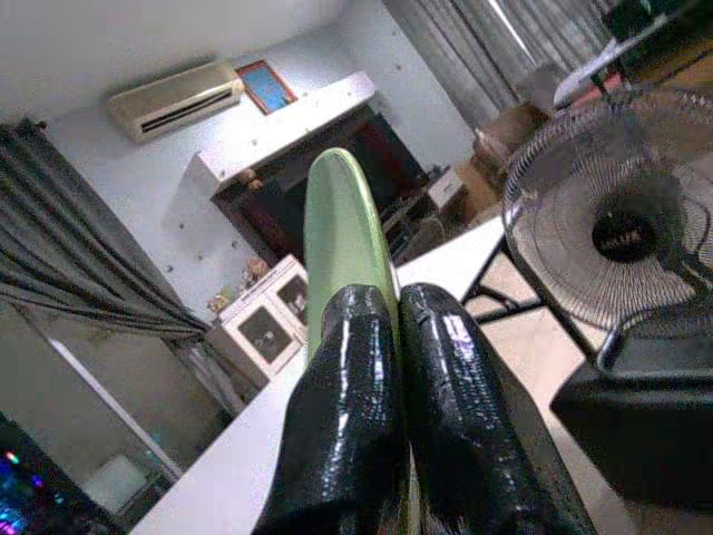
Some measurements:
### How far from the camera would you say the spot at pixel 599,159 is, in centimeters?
About 54.0 cm

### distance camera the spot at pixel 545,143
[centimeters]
About 56.5 cm

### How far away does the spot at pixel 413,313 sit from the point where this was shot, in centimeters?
About 8.3 cm

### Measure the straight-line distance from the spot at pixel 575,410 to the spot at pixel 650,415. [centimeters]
About 15.9 cm

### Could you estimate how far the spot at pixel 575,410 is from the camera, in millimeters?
About 965 mm

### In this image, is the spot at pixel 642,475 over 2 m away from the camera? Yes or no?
No

